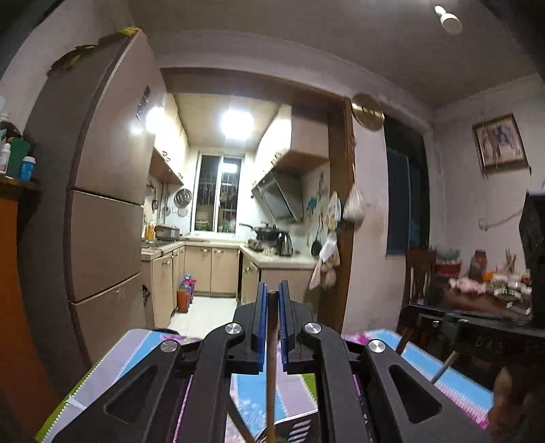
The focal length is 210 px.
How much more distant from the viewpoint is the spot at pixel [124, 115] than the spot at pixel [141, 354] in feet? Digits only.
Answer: 0.8
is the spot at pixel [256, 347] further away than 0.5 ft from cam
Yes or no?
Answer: No
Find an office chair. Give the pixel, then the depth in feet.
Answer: Office chair not visible
